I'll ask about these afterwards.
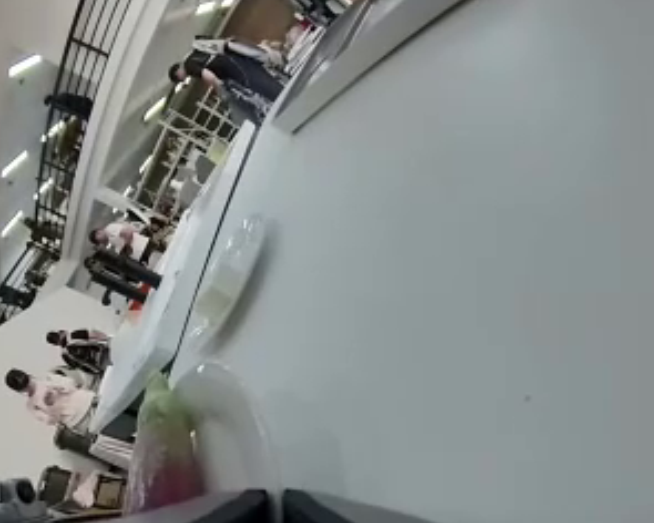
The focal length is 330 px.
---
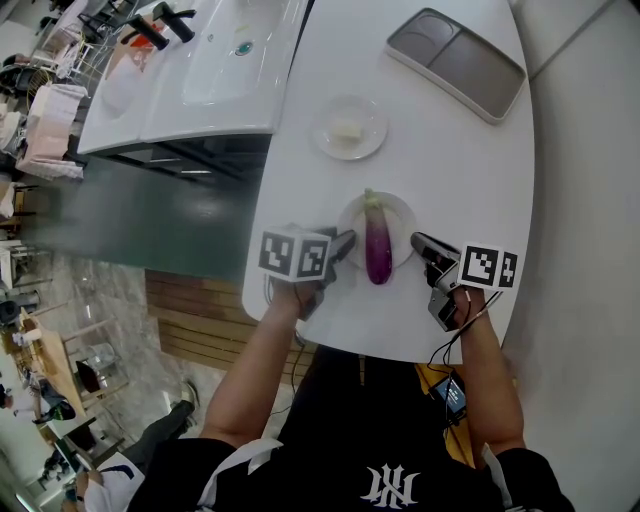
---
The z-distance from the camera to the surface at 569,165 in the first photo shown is 9.7 cm.
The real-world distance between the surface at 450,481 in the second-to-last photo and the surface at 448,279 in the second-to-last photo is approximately 6.5 cm.
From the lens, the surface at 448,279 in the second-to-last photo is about 11.6 cm away.
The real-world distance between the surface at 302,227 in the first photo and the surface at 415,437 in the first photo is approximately 18.5 cm.
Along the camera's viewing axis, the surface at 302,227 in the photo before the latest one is 25.4 cm out.
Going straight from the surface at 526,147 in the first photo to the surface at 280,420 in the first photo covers 15.8 cm.
